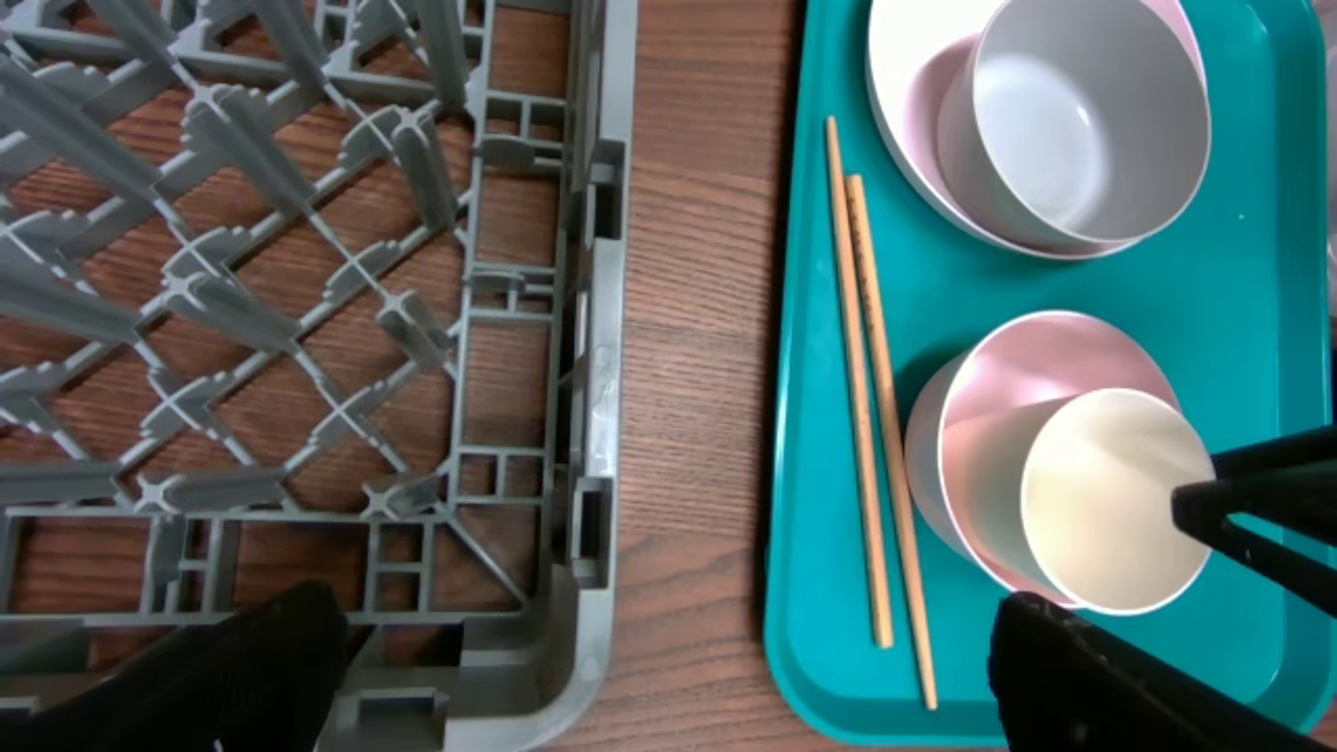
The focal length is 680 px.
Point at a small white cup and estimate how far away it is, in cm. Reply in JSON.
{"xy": [1074, 118], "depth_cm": 34.3}
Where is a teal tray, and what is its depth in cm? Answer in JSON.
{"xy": [1214, 291], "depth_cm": 35.9}
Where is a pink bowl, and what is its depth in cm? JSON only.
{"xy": [1056, 354], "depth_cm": 29.4}
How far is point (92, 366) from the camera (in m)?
0.245
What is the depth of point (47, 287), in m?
0.201
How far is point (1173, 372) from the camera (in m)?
0.348
